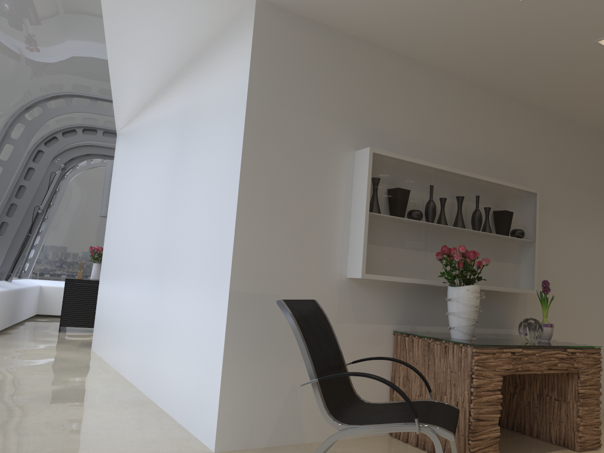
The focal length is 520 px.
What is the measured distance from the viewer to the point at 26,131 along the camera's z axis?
649 centimetres

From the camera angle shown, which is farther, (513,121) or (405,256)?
(513,121)

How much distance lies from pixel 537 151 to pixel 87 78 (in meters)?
5.00

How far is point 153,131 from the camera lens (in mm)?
5415

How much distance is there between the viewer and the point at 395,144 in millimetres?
4028

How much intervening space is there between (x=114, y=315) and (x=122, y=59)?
2.82m

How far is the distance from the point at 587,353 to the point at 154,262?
143 inches

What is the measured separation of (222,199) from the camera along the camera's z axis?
3.54m

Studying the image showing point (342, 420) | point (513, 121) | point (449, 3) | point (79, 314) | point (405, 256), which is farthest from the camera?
point (79, 314)

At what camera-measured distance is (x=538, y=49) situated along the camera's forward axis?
3.87 m

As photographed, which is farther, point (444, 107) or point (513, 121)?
point (513, 121)

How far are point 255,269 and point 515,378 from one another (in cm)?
243

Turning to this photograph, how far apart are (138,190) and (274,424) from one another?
3226 millimetres

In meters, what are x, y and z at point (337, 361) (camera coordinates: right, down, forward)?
(0.21, 0.78, 3.03)

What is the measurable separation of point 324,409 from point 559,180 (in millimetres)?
3753

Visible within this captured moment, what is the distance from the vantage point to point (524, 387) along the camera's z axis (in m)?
4.17

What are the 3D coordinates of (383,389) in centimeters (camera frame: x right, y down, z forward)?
(60, 119, 383)

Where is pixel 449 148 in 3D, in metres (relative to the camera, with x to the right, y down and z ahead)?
(1.22, -0.64, 4.33)

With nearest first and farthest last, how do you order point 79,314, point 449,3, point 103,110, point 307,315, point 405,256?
point 307,315 → point 449,3 → point 405,256 → point 103,110 → point 79,314

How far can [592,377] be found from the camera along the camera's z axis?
3.87m

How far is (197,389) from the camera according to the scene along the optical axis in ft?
11.4

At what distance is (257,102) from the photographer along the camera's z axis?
11.2ft

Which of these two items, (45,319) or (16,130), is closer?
(16,130)
